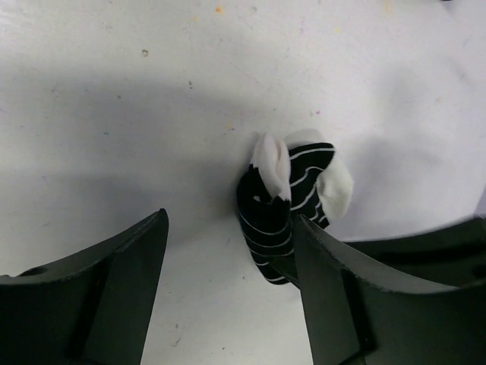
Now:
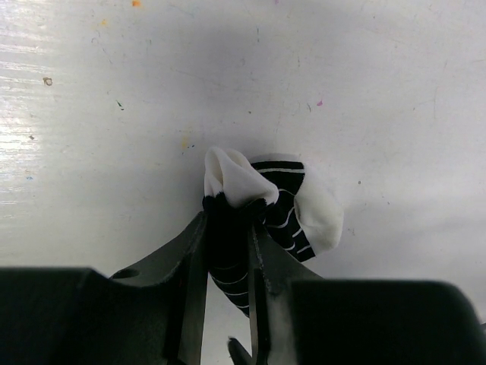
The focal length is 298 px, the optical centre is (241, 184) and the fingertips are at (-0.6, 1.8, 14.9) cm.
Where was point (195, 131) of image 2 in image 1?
[237, 117]
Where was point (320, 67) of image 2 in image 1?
[321, 85]
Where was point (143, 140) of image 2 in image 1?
[200, 117]
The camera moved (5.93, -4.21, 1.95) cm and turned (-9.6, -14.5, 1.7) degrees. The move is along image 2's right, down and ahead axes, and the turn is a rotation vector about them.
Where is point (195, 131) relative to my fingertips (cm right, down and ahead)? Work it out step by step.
Same point in image 1: (237, 117)
Lens distortion: small
Corrected for the turn = (237, 117) rotated by (9.6, 14.5, -1.7) degrees = (313, 58)
Disparity in x = 313 - 195 = 118 px
Pixels from centre = 313 - 241 = 72 px
Depth = (focal length × move right - pixels from centre × move ahead) / disparity = (298 × 5.93 - 72 × 1.95) / 118 = (1767.14 - 140.4) / 118 = 1626.74 / 118 = 13.8 cm
Right of the camera = (x - centre x) × depth / focal length = (195 - 241) × 13.8 / 298 = -2.1 cm
Down from the camera = (y - centre y) × depth / focal length = (131 - 184) × 13.8 / 298 = -2.5 cm
Offset = (right, down, depth) - fingertips = (-2.1, -2.5, 13.8) - (-0.6, 1.8, 14.9) = (-1.5, -4.3, -1.1) cm
Between the fingers? no
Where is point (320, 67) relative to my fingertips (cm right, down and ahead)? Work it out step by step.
Same point in image 1: (321, 85)
Lens distortion: small
Corrected for the turn = (321, 85) rotated by (9.6, 14.5, -1.7) degrees = (416, 6)
Disparity in x = 416 - 320 = 96 px
Pixels from centre = 416 - 241 = 175 px
Depth = (focal length × move right - pixels from centre × move ahead) / disparity = (298 × 5.93 - 175 × 1.95) / 96 = (1767.14 - 341.25) / 96 = 1425.89 / 96 = 14.9 cm
Right of the camera = (x - centre x) × depth / focal length = (320 - 241) × 14.9 / 298 = 4.0 cm
Down from the camera = (y - centre y) × depth / focal length = (67 - 184) × 14.9 / 298 = -5.8 cm
Offset = (right, down, depth) - fingertips = (4.0, -5.8, 14.9) - (-0.6, 1.8, 14.9) = (4.6, -7.6, 0.0) cm
Between the fingers? no
